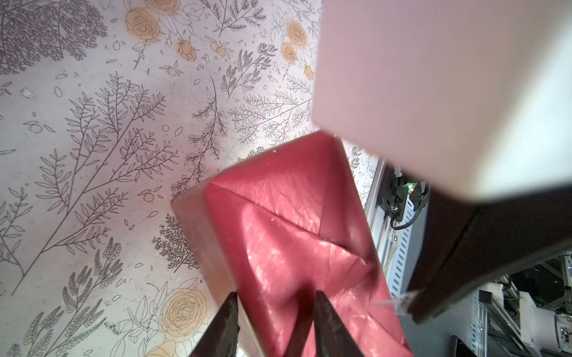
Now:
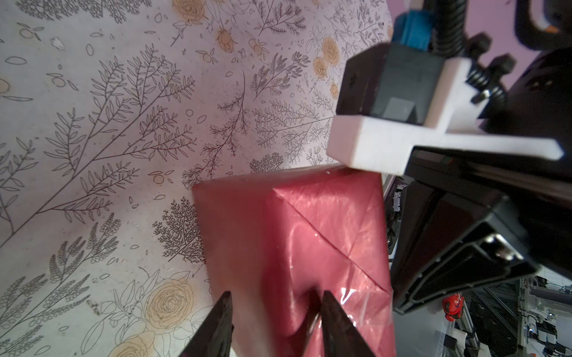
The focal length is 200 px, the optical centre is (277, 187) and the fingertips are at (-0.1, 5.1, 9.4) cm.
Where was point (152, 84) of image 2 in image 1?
[123, 110]
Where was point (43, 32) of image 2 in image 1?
[12, 86]
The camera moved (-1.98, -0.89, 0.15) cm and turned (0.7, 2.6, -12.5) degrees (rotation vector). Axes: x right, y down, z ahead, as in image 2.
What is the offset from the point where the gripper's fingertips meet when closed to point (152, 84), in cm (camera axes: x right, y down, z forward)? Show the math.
Same point in image 1: (123, 110)
Lens distortion: small
Without the rotation = (123, 110) rotated by (-0.7, -2.6, 12.5) degrees = (130, 77)
Parallax in x = 130 - 152 = -22 px
Pixels from centre = 130 - 277 = -147 px
Depth = (focal length * move right - pixels from centre * move ahead) / parallax = (200 * (-1.98) - (-147) * 0.15) / (-22) = (-396 - (-22.05)) / (-22) = -373.95 / (-22) = 17.0 cm
Right of the camera ~ -10.7 cm
Down from the camera ~ -8.2 cm
Offset = (right, down, depth) - fingertips = (-10.7, -8.2, 17.0) - (-0.1, 5.1, 9.4) = (-10.6, -13.3, 7.6) cm
Is that point where the fingertips would close? no
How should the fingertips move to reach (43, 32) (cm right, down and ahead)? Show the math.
Same point in image 1: (12, 86)
Lens distortion: small, but non-square pixels can throw off triangulation
Estimated depth ~ 13.2 cm
Right of the camera ~ -15.4 cm
Down from the camera ~ -9.6 cm
Offset = (right, down, depth) - fingertips = (-15.4, -9.6, 13.2) - (-0.1, 5.1, 9.4) = (-15.3, -14.7, 3.8) cm
Is that point where the fingertips would close? no
